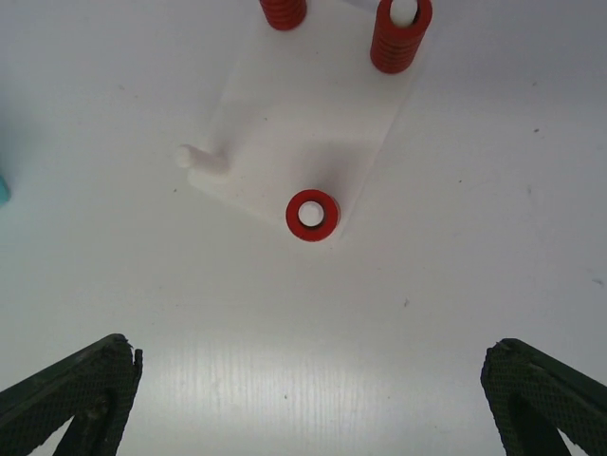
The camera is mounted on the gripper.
How far away from the viewer does the spot at pixel (130,334) sit? A rough figure will do.
=> approx. 29 cm
What depth would a depth sensor at the camera report for the spot at pixel (119,124)? A rough figure will do.
=> approx. 29 cm
Distance of the spot at pixel (243,396) from the lens? A rough figure will do.
=> approx. 28 cm
What's the depth to the spot at pixel (53,206)? A rough figure will do.
=> approx. 30 cm
Let me know the depth of the spot at pixel (190,217). A rough figure will do.
=> approx. 28 cm
Let me check the distance from the spot at pixel (361,264) to the spot at pixel (53,206). A rough figure will do.
=> approx. 25 cm
What's the z-distance of the spot at pixel (361,264) from the camera? A rough figure will do.
=> approx. 27 cm
How far does the spot at pixel (545,75) lie from the point of view of this shot? A rough figure will do.
=> approx. 25 cm
